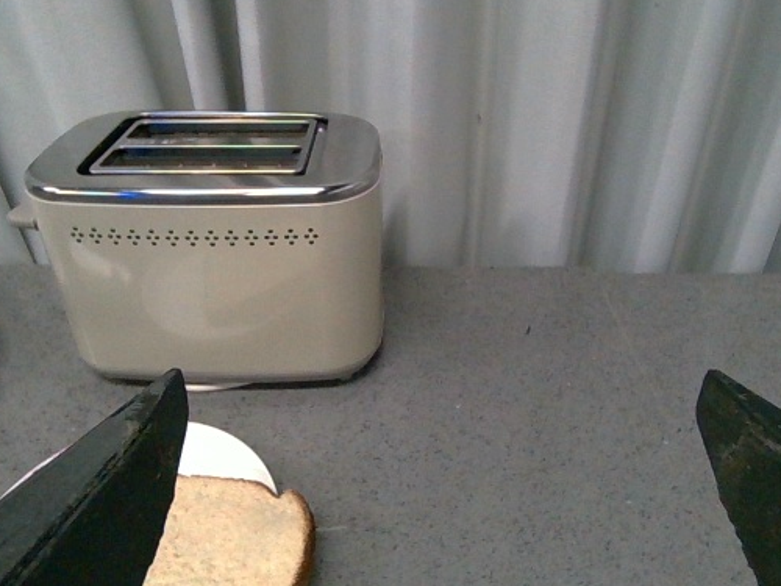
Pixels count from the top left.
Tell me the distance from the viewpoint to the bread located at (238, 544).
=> Around 35.0 centimetres.
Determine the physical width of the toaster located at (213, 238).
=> Around 23.5 centimetres, I'd say.
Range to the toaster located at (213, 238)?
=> Its depth is about 41.7 centimetres.
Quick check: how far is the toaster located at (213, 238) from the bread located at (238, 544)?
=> It's about 18.9 centimetres.
